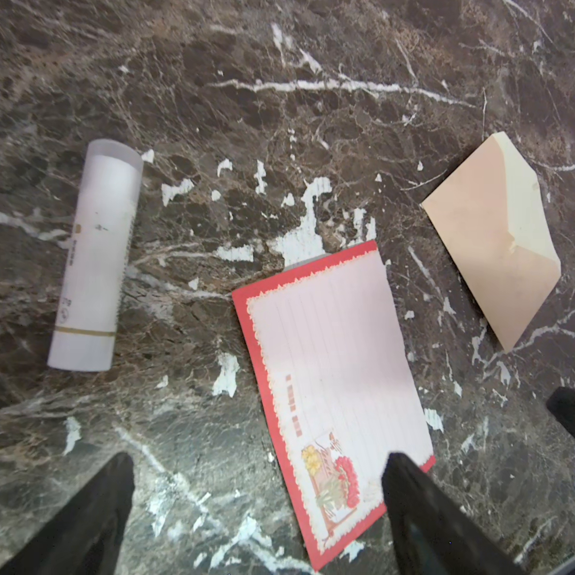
Estimate the actual length of the white tube. (in mm) Say it as you would aloud.
Answer: ninety-six millimetres
I'd like the distance from the camera to the white tube. (in mm) Say it as you would aloud.
Answer: one hundred forty millimetres
